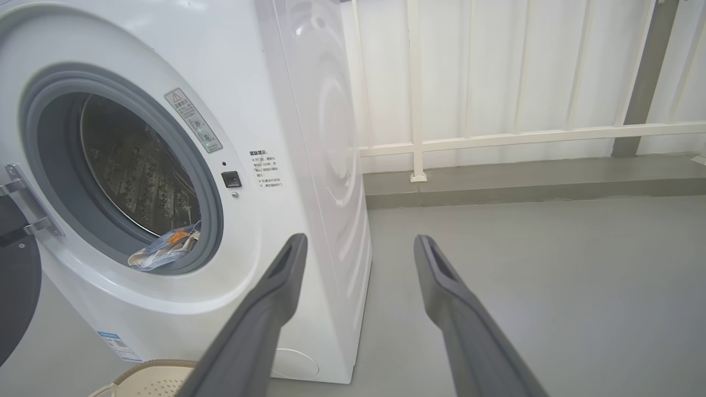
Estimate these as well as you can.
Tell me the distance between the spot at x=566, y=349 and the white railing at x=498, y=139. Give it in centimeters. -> 87.1 cm
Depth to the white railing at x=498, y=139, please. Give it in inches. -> 45.1 in
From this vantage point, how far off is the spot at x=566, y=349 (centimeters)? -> 55.7 cm
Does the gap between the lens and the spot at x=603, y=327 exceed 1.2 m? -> no
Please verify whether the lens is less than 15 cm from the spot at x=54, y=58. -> no
